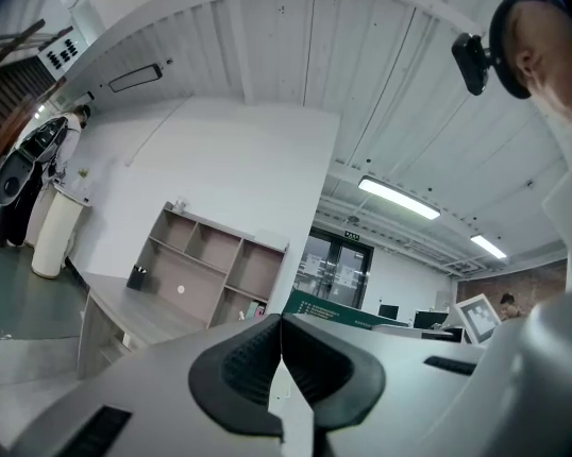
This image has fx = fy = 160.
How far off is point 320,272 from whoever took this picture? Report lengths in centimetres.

361.5 centimetres

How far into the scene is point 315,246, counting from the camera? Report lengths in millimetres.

3824 millimetres

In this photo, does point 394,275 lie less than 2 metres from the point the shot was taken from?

no

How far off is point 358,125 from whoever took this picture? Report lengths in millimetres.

1588 millimetres

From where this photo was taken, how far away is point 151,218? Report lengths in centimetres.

103.0 centimetres

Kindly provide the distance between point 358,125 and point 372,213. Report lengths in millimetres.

1632 millimetres

